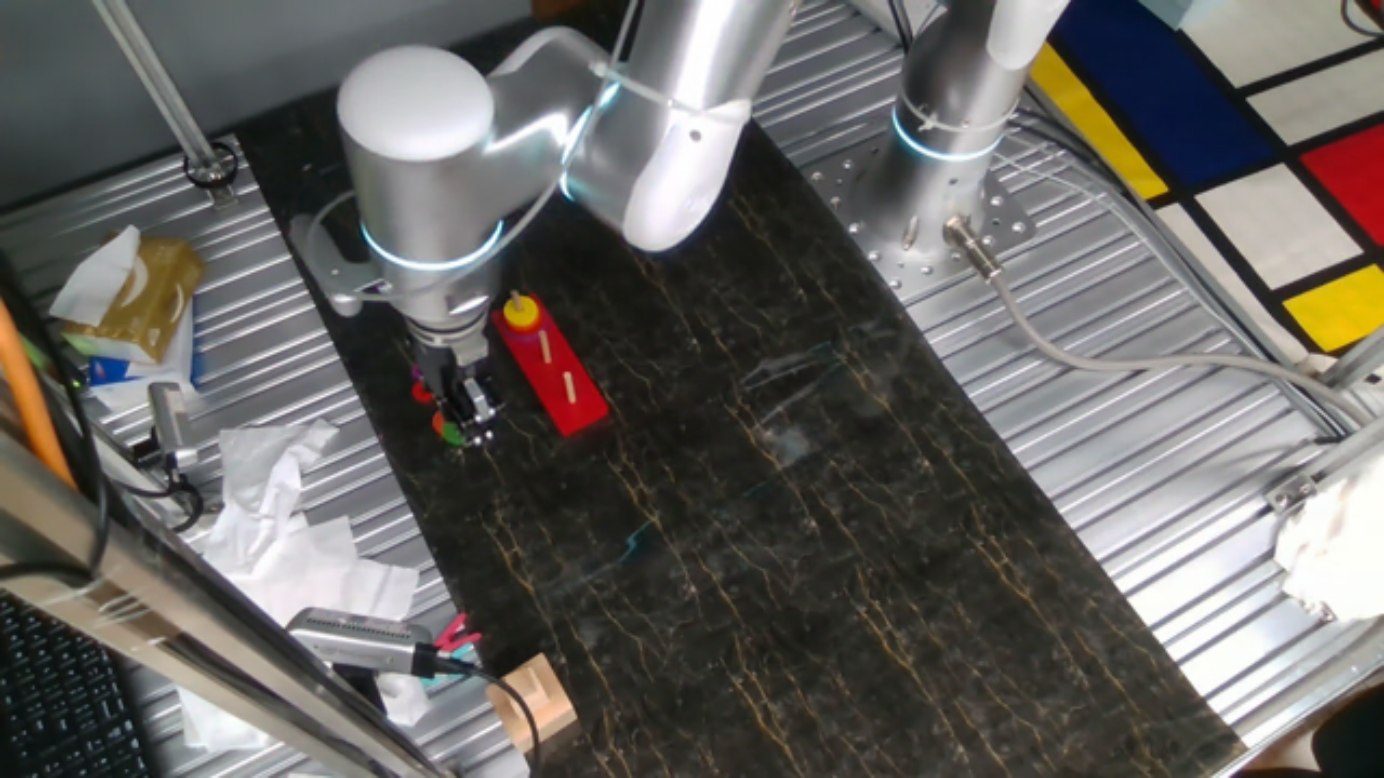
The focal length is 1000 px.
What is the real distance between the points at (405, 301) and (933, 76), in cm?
58.1
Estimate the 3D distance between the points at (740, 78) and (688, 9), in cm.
5.5
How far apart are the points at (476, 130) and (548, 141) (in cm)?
6.0
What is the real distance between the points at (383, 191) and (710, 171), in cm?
21.5
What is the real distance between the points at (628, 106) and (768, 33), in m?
0.102
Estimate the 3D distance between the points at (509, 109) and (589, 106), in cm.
5.8
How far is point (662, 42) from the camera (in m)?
0.634
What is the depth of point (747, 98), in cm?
66.3
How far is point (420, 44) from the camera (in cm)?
60.1
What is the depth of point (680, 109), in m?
0.644
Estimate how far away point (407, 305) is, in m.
0.752
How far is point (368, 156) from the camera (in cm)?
61.9
